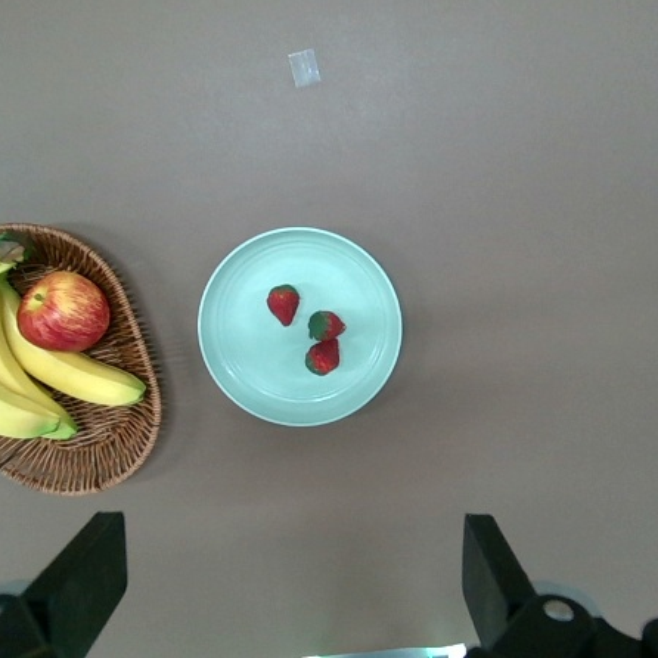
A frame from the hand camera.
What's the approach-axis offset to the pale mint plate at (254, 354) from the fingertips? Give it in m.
About 0.417 m

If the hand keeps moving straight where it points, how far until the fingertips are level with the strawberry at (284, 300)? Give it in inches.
About 15.0 in

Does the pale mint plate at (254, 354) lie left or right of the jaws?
Left

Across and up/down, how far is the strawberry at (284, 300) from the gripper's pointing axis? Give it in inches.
Left: 1.4 in and up: 1.5 in

